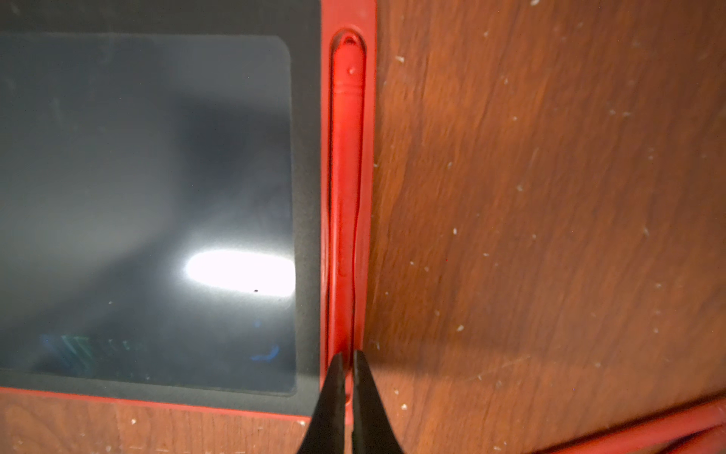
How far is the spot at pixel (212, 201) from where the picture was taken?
Roughly 8.5 centimetres.
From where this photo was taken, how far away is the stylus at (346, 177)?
Depth: 7.9 centimetres.
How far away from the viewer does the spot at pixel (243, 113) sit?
7.8 centimetres from the camera.
